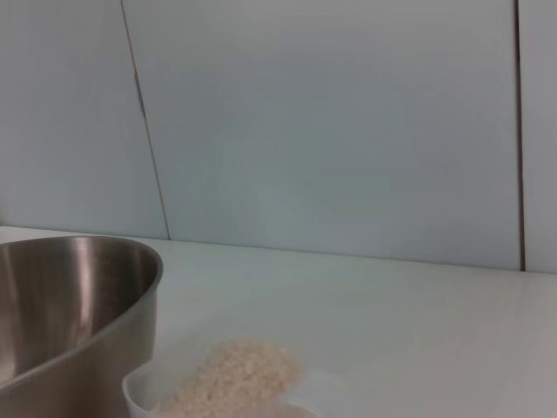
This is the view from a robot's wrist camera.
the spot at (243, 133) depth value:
0.538 m
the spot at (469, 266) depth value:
0.465 m
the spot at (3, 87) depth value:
0.763 m
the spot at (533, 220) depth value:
0.423 m
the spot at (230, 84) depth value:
0.526 m
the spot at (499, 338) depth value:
0.345 m
